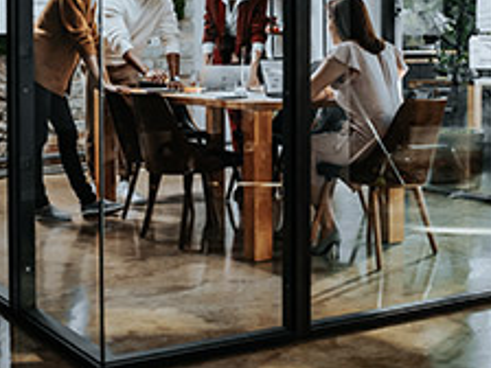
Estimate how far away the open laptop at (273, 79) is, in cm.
368.2
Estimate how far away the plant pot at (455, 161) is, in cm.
411.3
